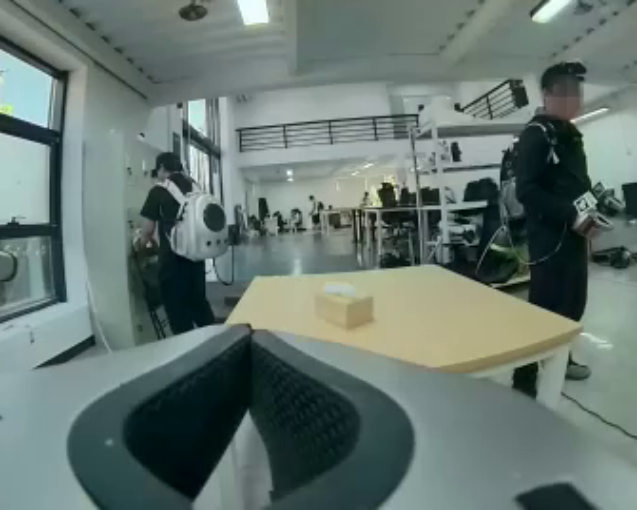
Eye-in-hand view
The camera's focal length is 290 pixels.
Estimate how far the spot at (x=248, y=147) lies from the spot at (x=82, y=145) in the physical scene. Tell me briefly. Somewhere around 3.22 m.
Estimate how far the spot at (x=295, y=206) lies from the spot at (x=468, y=233) in the physical scene. Tell me briefly. Somewhere around 3.27 m.
Estimate how far the spot at (x=227, y=193) lies from the spot at (x=103, y=59) in the physical scene. Tell me briefly. Somewhere around 2.90 m.
